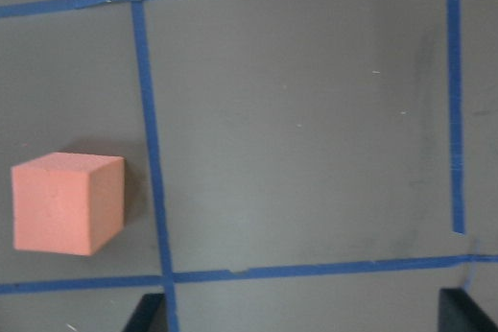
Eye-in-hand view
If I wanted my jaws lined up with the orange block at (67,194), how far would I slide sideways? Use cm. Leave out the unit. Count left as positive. 15
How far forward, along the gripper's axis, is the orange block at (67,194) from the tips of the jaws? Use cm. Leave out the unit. 15
